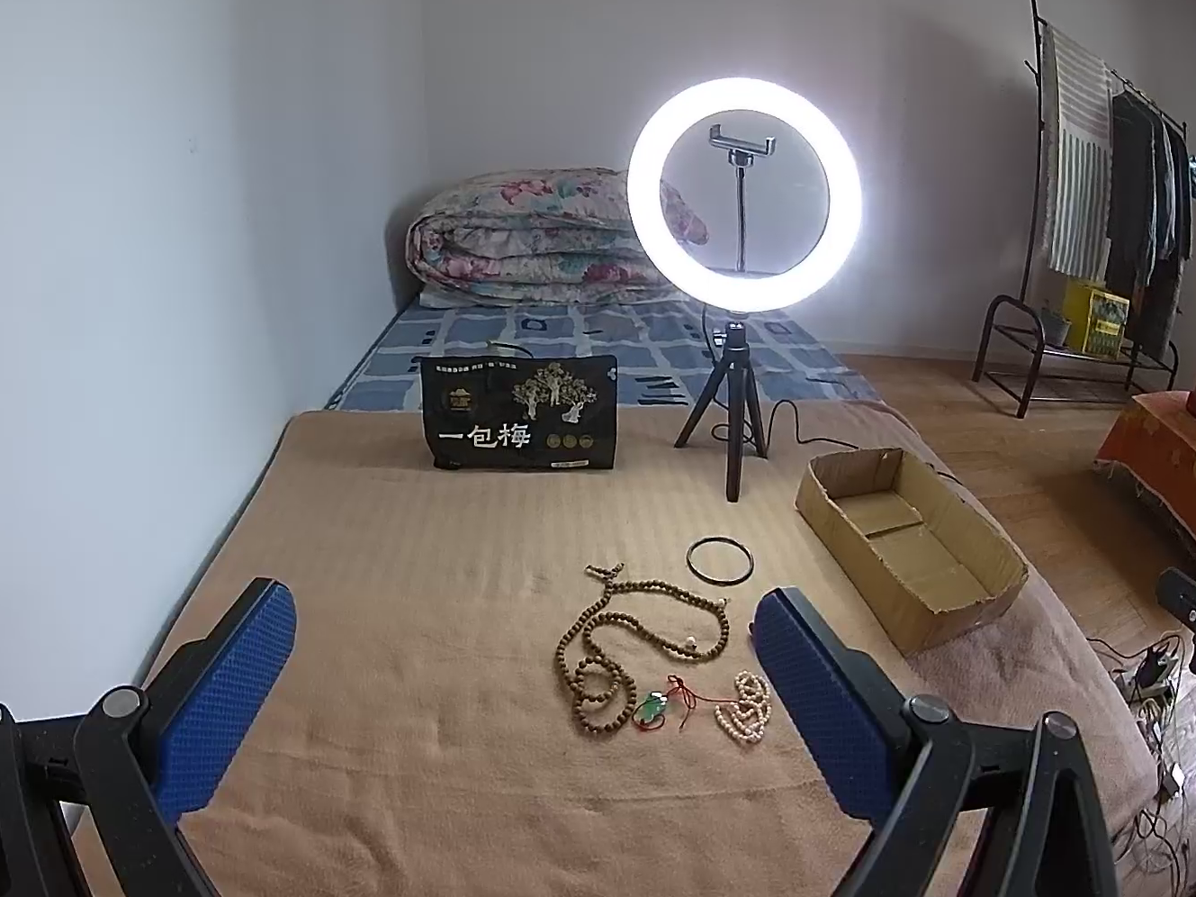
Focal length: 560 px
the on-screen vertical direction for getting the cardboard box seen at column 923, row 557 to the black snack bag seen at column 489, row 411 is up
In the image, the cardboard box seen at column 923, row 557 is, relative to the black snack bag seen at column 489, row 411, on the right.
